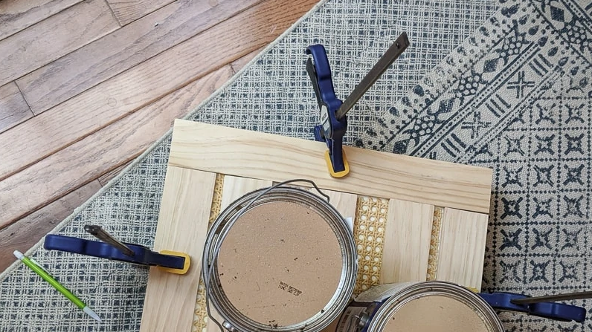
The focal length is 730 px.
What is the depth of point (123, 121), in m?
1.05
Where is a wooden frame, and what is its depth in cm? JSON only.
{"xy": [282, 165], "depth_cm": 91.5}
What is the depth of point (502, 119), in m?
1.09
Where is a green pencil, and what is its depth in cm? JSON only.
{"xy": [56, 284], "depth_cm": 97.9}
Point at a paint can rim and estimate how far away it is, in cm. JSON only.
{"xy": [292, 328], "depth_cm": 80.4}
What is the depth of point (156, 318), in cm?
88.5
